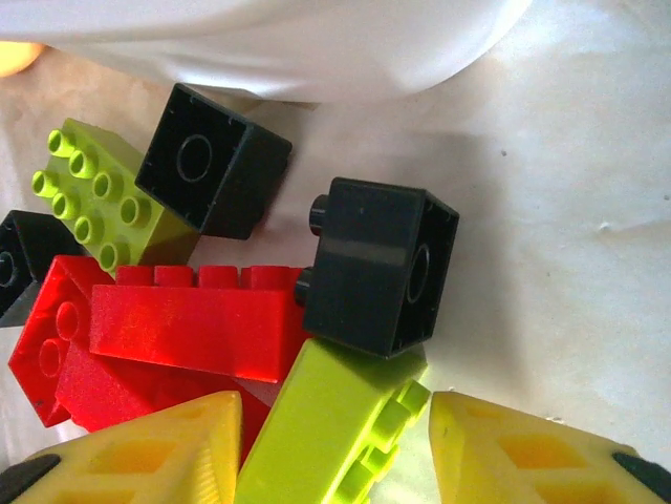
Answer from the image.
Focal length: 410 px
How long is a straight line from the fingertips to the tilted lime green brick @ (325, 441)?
My estimate: 0.6 in.
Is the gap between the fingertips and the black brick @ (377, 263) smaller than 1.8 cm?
nope
